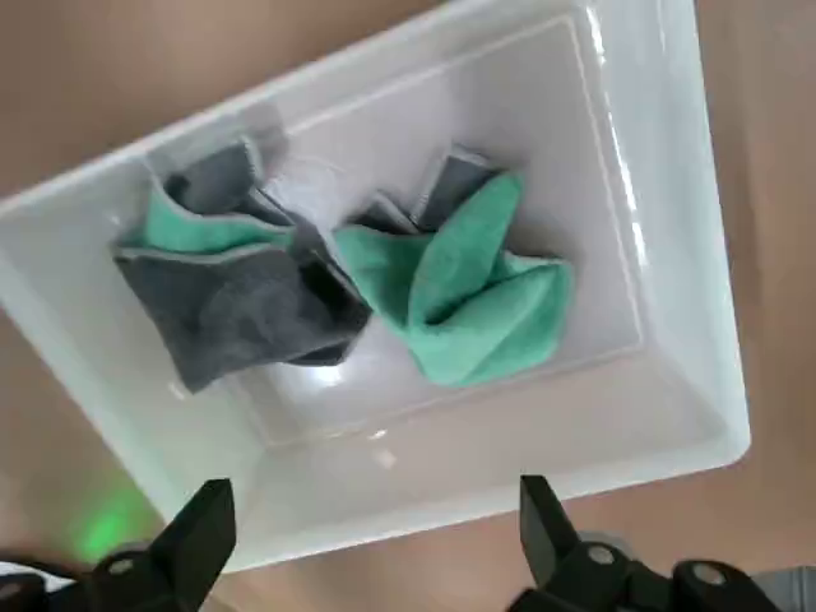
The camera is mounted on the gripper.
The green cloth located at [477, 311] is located 5 in from the end effector's fingertips.
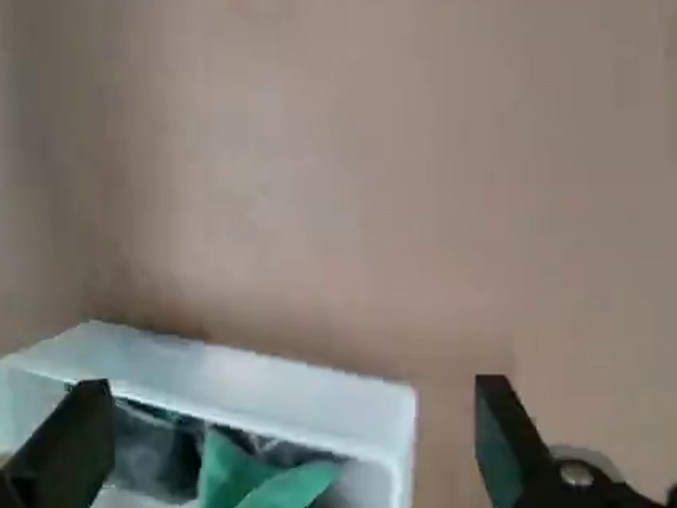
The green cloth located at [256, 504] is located 14 in from the end effector's fingertips.
